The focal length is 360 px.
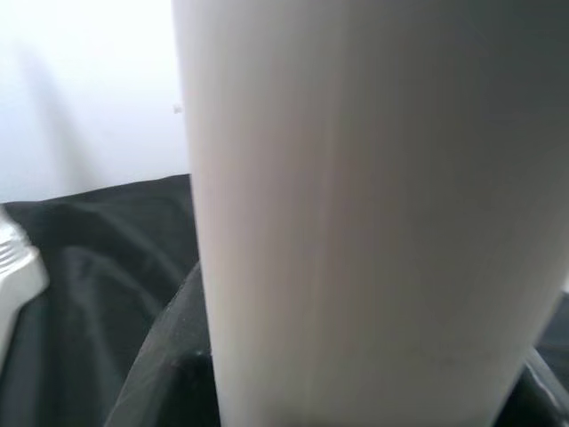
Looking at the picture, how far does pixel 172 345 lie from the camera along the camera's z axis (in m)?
0.06

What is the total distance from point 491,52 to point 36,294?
17.88 inches

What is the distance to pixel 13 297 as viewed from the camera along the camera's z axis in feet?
1.16

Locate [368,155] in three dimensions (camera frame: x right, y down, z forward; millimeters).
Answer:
(10, -6, 43)

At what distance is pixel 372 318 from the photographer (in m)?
0.05

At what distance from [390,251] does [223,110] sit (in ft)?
0.10

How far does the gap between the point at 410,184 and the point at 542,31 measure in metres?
0.02

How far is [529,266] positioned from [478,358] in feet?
0.06

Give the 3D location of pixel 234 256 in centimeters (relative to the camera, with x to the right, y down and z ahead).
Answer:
(-0.8, 0.7, 5.5)

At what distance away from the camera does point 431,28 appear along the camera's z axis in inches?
1.50

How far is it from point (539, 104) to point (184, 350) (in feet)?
0.20

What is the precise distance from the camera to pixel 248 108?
46 millimetres

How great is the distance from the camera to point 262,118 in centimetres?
4.6

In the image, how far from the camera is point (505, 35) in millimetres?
38

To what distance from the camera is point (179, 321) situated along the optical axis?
2.58 inches

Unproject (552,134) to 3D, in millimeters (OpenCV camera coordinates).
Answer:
(31, -9, 42)

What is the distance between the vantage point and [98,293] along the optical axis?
38.6cm
